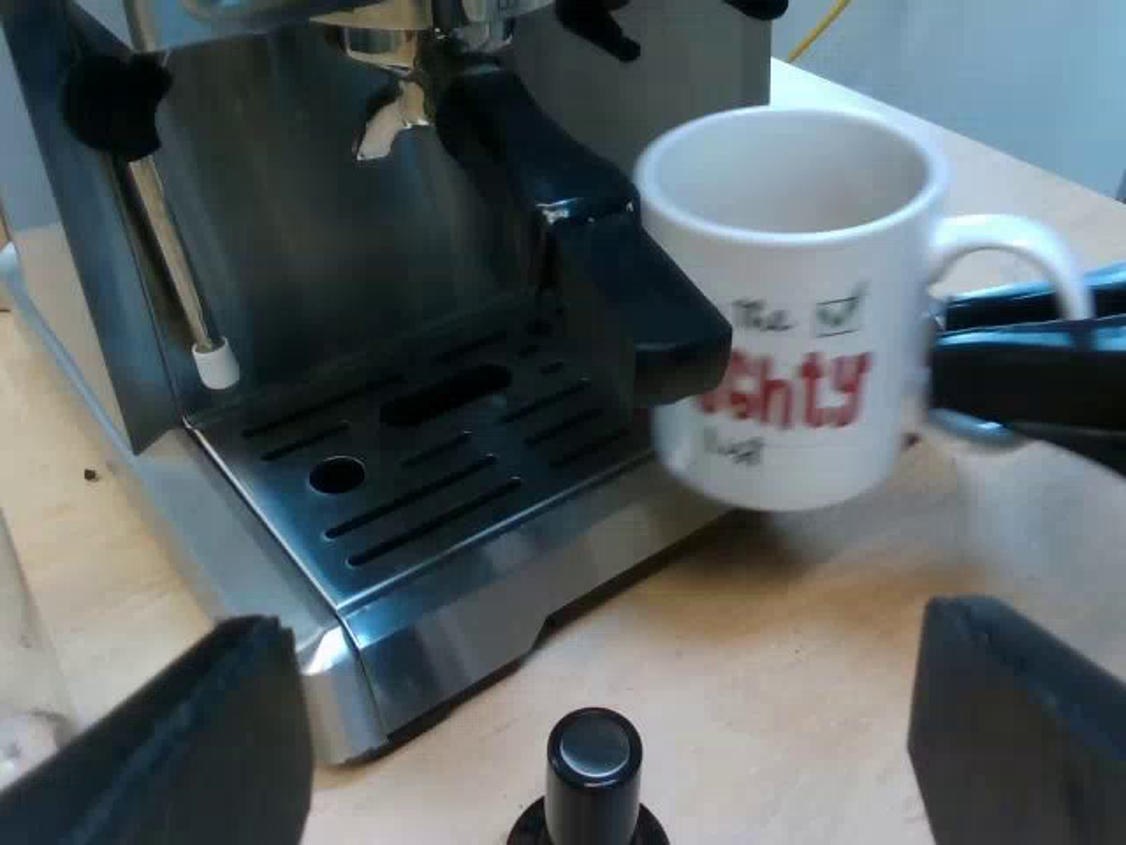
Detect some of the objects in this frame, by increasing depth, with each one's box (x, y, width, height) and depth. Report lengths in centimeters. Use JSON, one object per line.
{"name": "black portafilter", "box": [424, 39, 308, 369], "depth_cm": 22.1}
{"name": "black portafilter", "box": [508, 708, 161, 137], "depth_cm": 26.4}
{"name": "silver espresso machine", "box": [0, 0, 785, 762], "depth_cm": 40.9}

